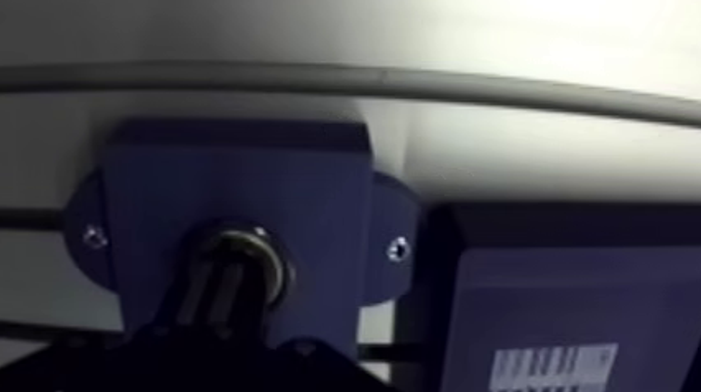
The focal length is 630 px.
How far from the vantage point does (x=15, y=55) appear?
17.3 centimetres

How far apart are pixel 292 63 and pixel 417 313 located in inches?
3.82

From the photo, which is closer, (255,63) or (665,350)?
(255,63)

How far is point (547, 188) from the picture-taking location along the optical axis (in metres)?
0.20

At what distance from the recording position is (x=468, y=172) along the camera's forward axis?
197 millimetres

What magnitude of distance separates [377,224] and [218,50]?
71mm

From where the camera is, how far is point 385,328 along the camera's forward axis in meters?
0.22

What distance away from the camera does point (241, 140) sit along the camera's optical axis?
174mm

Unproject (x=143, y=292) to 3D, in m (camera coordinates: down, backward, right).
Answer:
(0.029, -0.185, -0.063)

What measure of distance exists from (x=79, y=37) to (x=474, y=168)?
12.8 cm

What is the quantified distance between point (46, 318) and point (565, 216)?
188 mm

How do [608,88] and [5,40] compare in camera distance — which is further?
[608,88]

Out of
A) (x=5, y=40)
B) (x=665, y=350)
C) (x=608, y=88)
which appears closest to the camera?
(x=5, y=40)

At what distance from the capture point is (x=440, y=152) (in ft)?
0.64

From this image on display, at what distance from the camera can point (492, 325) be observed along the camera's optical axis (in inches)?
8.45

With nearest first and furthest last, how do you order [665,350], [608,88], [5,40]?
[5,40], [608,88], [665,350]

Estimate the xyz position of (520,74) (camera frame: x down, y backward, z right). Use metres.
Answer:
(-0.037, -0.183, 0.051)

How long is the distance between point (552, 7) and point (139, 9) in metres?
0.12

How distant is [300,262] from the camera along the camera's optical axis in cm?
18.3

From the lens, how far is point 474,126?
0.19 meters

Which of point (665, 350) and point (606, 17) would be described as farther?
point (665, 350)

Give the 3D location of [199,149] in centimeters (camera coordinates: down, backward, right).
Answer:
(-1.3, -16.9, -4.1)

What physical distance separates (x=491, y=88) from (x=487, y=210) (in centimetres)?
3.8
